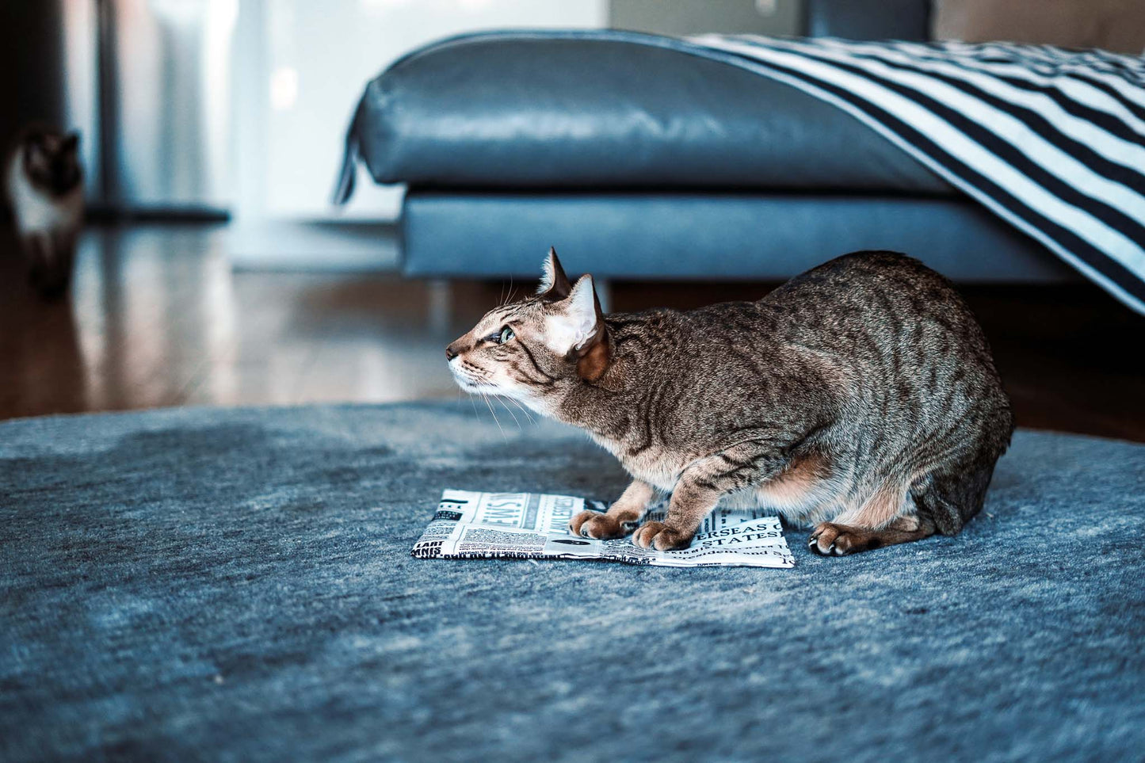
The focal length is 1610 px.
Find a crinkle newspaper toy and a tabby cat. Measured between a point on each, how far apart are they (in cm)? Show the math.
Crinkle newspaper toy: pixel (553, 539), depth ≈ 112.1 cm
Tabby cat: pixel (766, 401), depth ≈ 111.5 cm
Gap across the image ≈ 17.6 cm
Depth gap = 112.1 − 111.5 = 0.6 cm
Total distance = √(gap across the image² + depth gap²) = √(17.6² + 0.6²) = 17.6 cm
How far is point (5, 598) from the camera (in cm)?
100.3
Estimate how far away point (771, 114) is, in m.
1.553
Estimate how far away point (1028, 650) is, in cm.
95.8
